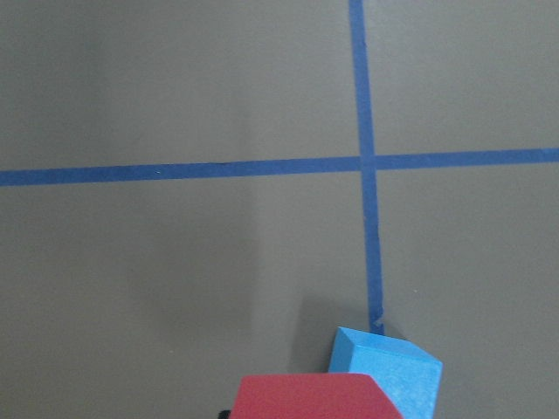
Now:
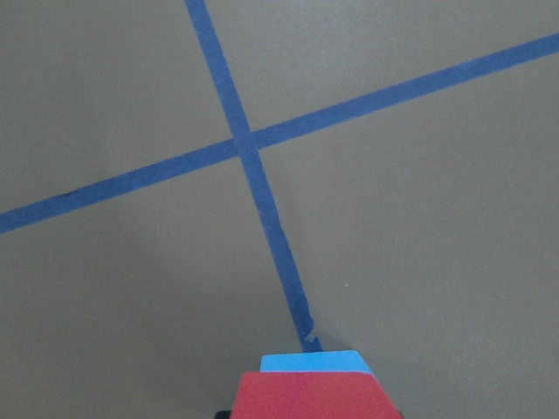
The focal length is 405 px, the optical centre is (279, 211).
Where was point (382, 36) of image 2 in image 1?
[491, 111]
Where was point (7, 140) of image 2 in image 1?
[187, 109]
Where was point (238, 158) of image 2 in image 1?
[359, 172]
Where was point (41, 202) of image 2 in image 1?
[202, 164]
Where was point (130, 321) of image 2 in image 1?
[246, 273]
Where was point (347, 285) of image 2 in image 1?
[415, 292]
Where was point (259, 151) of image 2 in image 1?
[377, 171]
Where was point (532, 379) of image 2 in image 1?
[533, 400]
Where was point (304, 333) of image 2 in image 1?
[374, 318]
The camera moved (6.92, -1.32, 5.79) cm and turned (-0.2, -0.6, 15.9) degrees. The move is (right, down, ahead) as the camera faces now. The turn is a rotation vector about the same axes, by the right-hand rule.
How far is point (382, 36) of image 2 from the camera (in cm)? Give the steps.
In image 1: (491, 111)
Lens distortion: small
With the camera's turn undone = (491, 111) rotated by (0.2, 0.6, -15.9) degrees = (461, 54)
Disparity in x = 461 - 382 = 79 px
Pixels from centre = 461 - 279 = 182 px
Depth = (focal length * move right - pixels from centre * move ahead) / disparity = (405 * 6.92 - 182 * 5.79) / 79 = (2802.6 - 1053.78) / 79 = 1748.82 / 79 = 22.1 cm
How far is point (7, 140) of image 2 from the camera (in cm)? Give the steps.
In image 1: (187, 109)
Lens distortion: small
With the camera's turn undone = (187, 109) rotated by (0.2, 0.6, -15.9) degrees = (167, 136)
Disparity in x = 167 - 7 = 160 px
Pixels from centre = 167 - 279 = -112 px
Depth = (focal length * move right - pixels from centre * move ahead) / disparity = (405 * 6.92 - (-112) * 5.79) / 160 = (2802.6 - (-648.48)) / 160 = 3451.08 / 160 = 21.6 cm
